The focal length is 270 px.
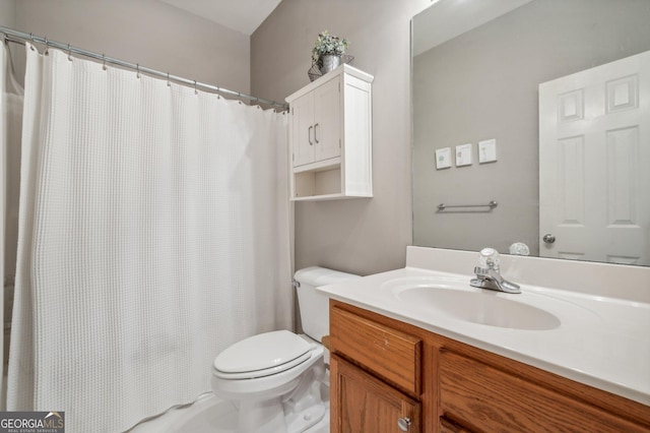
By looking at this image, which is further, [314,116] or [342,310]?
[314,116]

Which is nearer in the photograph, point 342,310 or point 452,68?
point 342,310

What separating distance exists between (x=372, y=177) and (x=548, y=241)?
74cm

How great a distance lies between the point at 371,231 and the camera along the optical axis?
1.38 m

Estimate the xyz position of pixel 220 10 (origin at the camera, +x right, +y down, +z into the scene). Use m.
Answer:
(-0.79, -1.56, 2.04)

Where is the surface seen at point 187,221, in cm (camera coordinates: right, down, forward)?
(-74, 2, 144)

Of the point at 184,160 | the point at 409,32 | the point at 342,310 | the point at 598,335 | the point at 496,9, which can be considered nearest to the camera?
the point at 598,335

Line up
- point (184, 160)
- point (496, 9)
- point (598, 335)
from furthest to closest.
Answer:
point (184, 160) > point (496, 9) > point (598, 335)

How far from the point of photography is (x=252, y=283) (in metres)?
1.67

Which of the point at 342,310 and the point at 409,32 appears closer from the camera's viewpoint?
the point at 342,310

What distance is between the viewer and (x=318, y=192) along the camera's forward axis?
1666 mm

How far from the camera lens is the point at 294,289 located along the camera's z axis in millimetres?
1896

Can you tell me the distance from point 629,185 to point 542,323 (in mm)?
450

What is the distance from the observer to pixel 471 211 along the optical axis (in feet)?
3.40

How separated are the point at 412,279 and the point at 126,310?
1317mm

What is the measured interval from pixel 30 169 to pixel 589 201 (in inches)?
80.0

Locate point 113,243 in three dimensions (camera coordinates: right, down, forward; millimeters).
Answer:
(-991, 126, 1264)

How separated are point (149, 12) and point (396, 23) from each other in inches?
69.5

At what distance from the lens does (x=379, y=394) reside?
69cm

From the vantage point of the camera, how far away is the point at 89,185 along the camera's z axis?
1.21 m

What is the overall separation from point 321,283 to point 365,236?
330 millimetres

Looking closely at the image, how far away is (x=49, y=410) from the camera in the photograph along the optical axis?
1115mm

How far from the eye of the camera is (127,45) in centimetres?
181
